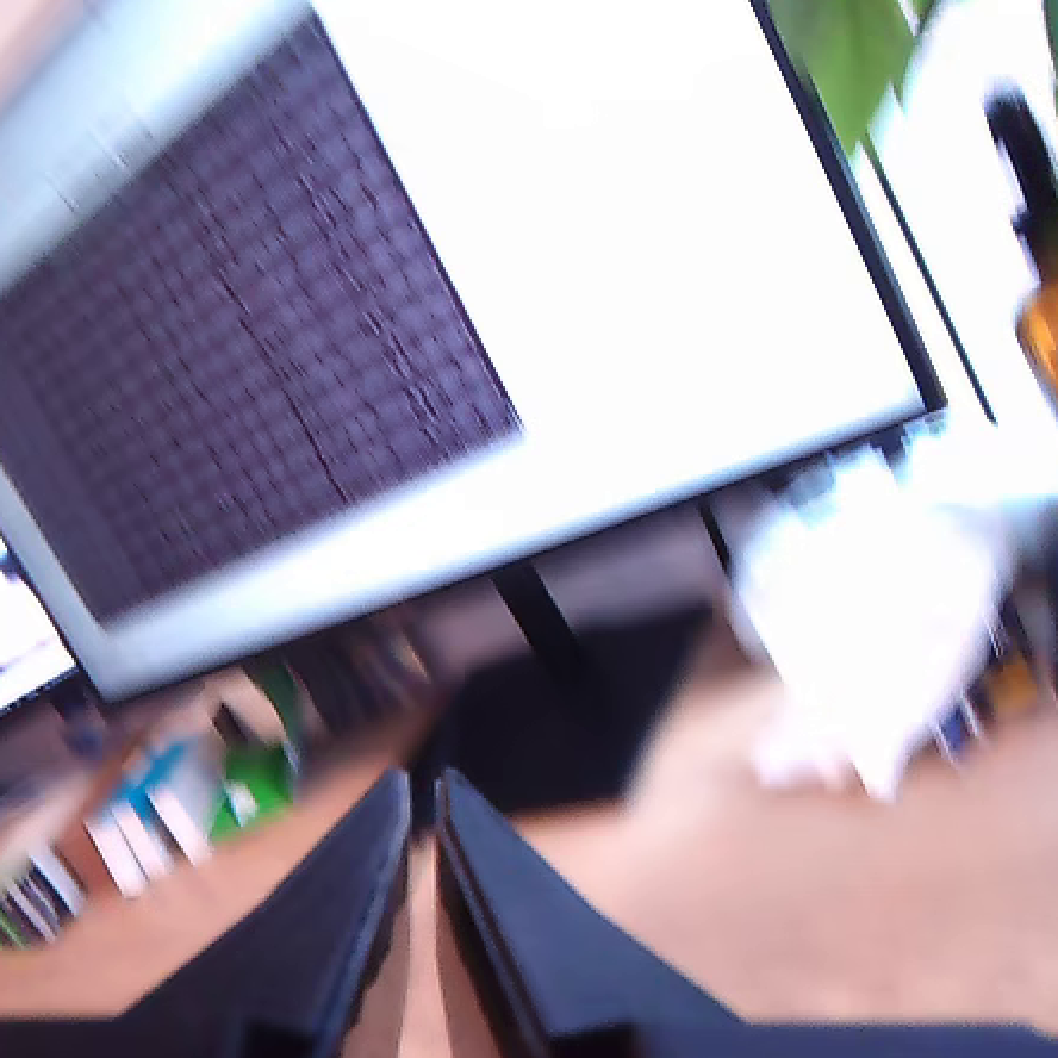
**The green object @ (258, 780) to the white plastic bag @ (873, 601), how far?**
453 millimeters

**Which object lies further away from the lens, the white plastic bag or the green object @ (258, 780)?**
the green object

